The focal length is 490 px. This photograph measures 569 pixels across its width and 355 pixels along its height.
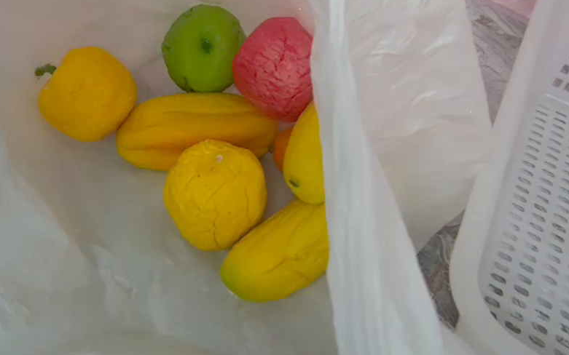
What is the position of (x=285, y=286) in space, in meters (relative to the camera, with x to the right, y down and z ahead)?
(0.000, 0.060, 0.305)

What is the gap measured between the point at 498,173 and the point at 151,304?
0.751 ft

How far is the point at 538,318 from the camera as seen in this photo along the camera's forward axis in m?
0.36

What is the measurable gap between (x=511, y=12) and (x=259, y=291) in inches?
18.26

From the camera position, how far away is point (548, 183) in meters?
0.43

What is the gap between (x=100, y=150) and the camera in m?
0.34

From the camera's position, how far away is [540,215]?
41.2cm

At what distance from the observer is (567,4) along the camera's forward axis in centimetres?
43.3

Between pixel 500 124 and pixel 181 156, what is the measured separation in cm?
20.3

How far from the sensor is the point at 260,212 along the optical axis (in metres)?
0.32

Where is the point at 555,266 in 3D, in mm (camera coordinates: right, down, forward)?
(198, 59, 388)

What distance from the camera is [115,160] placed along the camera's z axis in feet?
1.14

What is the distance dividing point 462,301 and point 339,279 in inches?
6.65

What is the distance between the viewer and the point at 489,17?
561 millimetres

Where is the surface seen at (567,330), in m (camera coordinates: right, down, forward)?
(0.193, 0.096, 0.368)

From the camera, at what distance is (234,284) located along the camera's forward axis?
30.5 cm
